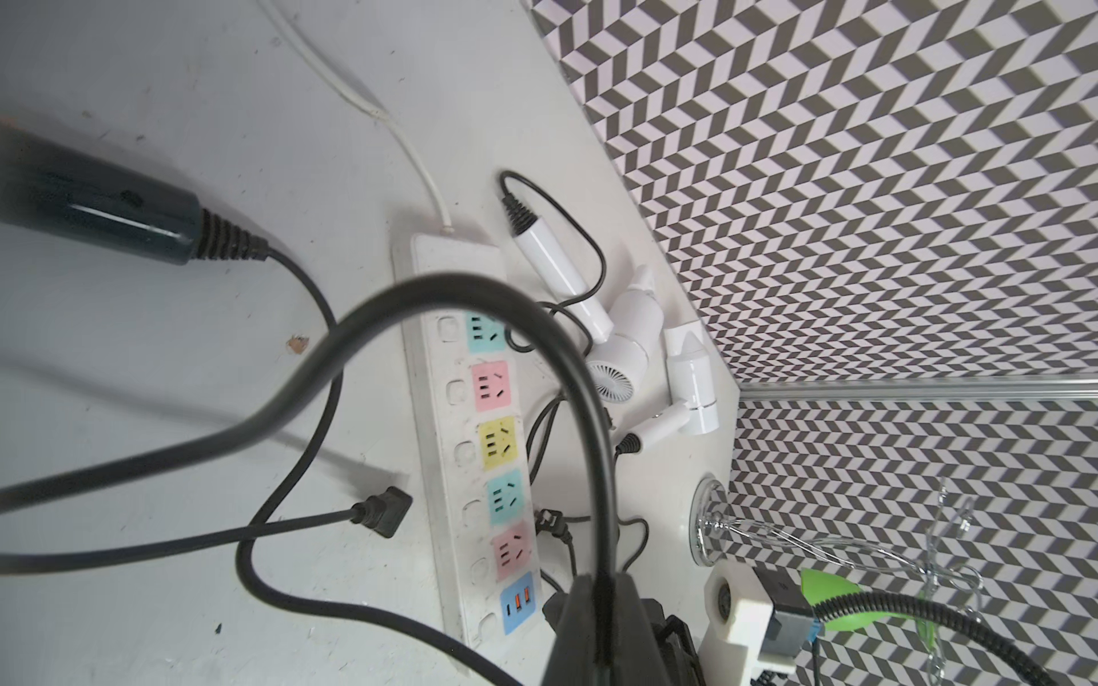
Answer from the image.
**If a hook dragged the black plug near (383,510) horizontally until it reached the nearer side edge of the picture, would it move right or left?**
left

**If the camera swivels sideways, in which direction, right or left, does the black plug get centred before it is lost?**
left

